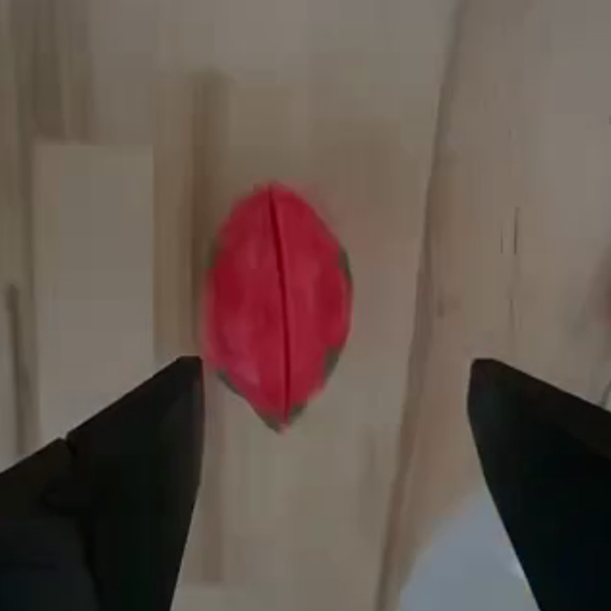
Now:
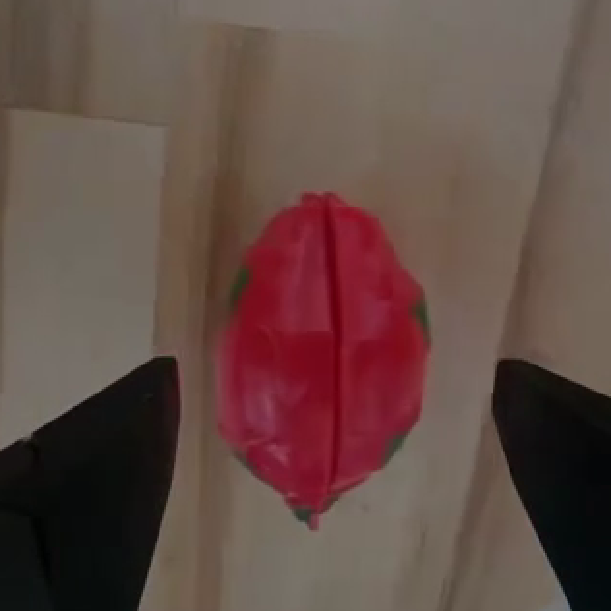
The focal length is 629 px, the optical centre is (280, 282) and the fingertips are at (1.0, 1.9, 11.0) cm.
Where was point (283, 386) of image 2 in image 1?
[248, 327]
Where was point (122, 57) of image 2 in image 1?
[118, 97]
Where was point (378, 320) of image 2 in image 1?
[311, 274]
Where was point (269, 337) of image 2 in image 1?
[236, 294]
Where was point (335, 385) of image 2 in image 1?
[284, 324]
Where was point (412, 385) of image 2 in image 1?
[341, 318]
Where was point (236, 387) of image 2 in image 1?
[216, 331]
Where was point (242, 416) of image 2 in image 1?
[223, 346]
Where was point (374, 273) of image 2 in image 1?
[307, 240]
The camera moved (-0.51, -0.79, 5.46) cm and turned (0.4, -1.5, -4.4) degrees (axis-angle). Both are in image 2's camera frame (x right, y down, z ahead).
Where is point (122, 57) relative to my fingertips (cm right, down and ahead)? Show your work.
In image 1: (118, 97)
Lens distortion: small
With the camera's turn undone = (118, 97) rotated by (-0.4, 1.5, 4.4) degrees = (150, 92)
Parallax in y = 92 - 57 = 35 px
Pixels from centre = 92 - 282 = -190 px
Depth = (focal length * move down - pixels from centre * move ahead) / parallax = (629 * (-0.79) - (-190) * 5.46) / 35 = (-496.91 - (-1037.4)) / 35 = 540.49 / 35 = 15.4 cm
Right of the camera = (x - centre x) * depth / focal length = (122 - 280) * 15.4 / 629 = -3.9 cm
Down from the camera = (y - centre y) * depth / focal length = (57 - 282) * 15.4 / 629 = -5.5 cm
Offset = (right, down, depth) - fingertips = (-3.9, -5.5, 15.4) - (1.0, 1.9, 11.0) = (-4.9, -7.4, 4.4) cm
Between the fingers? no
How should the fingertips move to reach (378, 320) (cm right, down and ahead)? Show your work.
In image 1: (311, 274)
Lens distortion: small
With the camera's turn undone = (311, 274) rotated by (-0.4, 1.5, 4.4) degrees = (328, 281)
Parallax in x = 328 - 378 = -50 px
Pixels from centre = 328 - 280 = 48 px
Depth = (focal length * move right - pixels from centre * move ahead) / parallax = (629 * (-0.51) - 48 * 5.46) / (-50) = (-320.79 - 262.08) / (-50) = -582.87 / (-50) = 11.7 cm
Right of the camera = (x - centre x) * depth / focal length = (378 - 280) * 11.7 / 629 = 1.8 cm
Down from the camera = (y - centre y) * depth / focal length = (320 - 282) * 11.7 / 629 = 0.7 cm
Offset = (right, down, depth) - fingertips = (1.8, 0.7, 11.7) - (1.0, 1.9, 11.0) = (0.8, -1.2, 0.7) cm
Between the fingers? maybe
